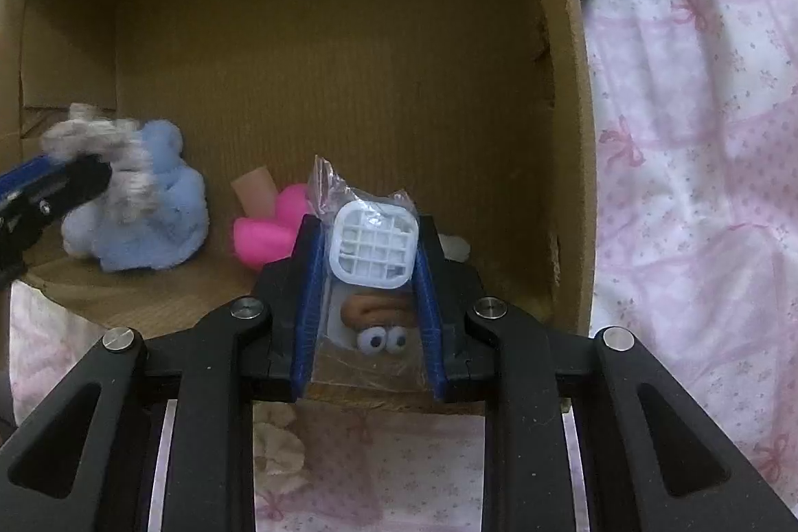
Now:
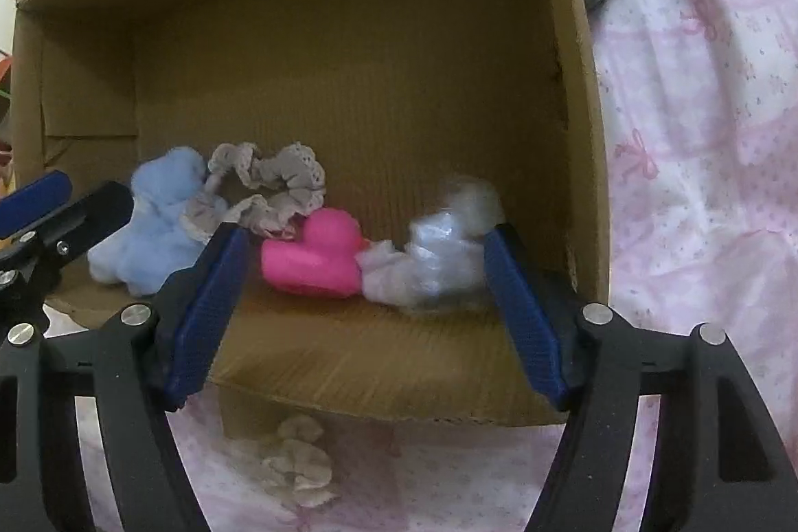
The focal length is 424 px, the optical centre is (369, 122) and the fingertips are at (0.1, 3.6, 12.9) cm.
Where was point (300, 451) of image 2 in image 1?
[271, 436]
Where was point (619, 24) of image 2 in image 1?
[608, 10]
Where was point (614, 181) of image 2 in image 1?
[600, 168]
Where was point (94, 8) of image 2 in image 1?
out of view
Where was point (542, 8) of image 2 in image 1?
out of view
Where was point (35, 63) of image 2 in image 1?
[15, 32]
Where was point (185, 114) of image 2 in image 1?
[165, 88]
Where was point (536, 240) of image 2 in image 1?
[516, 226]
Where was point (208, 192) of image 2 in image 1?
[184, 166]
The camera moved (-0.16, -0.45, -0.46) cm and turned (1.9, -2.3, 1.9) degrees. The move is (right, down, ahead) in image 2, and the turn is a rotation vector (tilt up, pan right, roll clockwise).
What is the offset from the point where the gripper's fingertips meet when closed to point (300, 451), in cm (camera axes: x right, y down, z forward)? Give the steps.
In image 1: (271, 436)
Lens distortion: too large to triangulate
Depth by eye ≈ 14.9 cm
Right of the camera ≈ -3.2 cm
Down from the camera ≈ 15.0 cm
From the fingertips = (right, down, depth) - fingertips = (-3.2, 15.0, 14.9) - (0.1, 3.6, 12.9) = (-3.3, 11.4, 2.0) cm
Is that point where the fingertips would close? no
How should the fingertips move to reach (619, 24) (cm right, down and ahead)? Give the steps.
In image 1: (608, 10)
Lens distortion: too large to triangulate
Depth by eye ≈ 19.1 cm
Right of the camera ≈ 13.2 cm
Down from the camera ≈ -5.2 cm
From the fingertips = (right, down, depth) - fingertips = (13.2, -5.2, 19.1) - (0.1, 3.6, 12.9) = (13.1, -8.8, 6.2) cm
Is that point where the fingertips would close? no
